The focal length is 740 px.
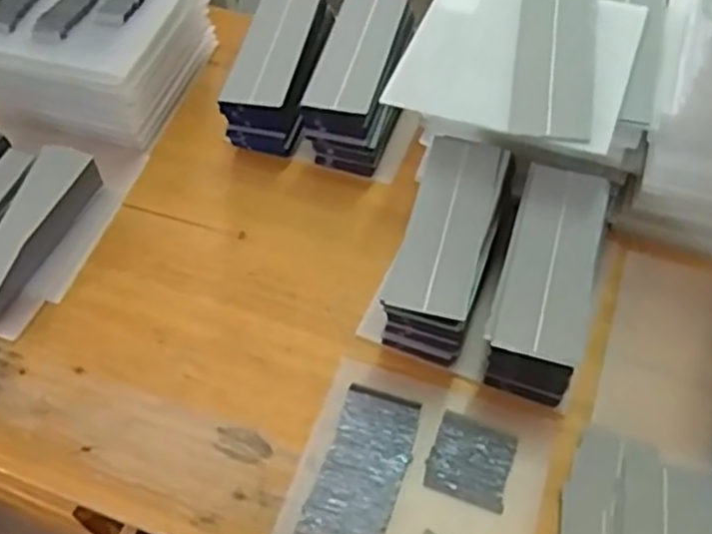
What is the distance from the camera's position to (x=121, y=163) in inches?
25.16

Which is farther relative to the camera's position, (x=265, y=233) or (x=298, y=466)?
(x=265, y=233)

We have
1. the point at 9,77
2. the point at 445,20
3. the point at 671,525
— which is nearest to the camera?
the point at 671,525

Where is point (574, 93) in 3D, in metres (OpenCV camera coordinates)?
(0.151, -0.120, 0.503)

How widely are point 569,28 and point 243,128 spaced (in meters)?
0.274

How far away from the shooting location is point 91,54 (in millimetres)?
604

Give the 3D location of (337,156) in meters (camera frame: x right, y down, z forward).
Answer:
(-0.016, -0.094, 0.623)

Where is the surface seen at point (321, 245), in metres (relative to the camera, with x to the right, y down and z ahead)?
(-0.028, -0.018, 0.595)

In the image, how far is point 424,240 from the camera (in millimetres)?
501

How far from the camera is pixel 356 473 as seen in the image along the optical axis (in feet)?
1.577

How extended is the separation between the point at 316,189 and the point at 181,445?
240 millimetres

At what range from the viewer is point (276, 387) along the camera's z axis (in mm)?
527

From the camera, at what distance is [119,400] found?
52.4 centimetres

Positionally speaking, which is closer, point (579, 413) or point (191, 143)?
point (579, 413)

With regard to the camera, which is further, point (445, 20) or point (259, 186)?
point (259, 186)

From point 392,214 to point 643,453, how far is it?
26.0 cm

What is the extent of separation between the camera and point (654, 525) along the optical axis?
0.458 m

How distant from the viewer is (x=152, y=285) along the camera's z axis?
57.3cm

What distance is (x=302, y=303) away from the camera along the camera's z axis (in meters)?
0.570

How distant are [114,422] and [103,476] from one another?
37mm

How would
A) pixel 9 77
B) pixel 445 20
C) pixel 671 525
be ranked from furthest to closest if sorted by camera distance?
pixel 9 77, pixel 445 20, pixel 671 525

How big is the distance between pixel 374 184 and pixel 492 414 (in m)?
0.223

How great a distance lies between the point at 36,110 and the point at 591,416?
52.2cm
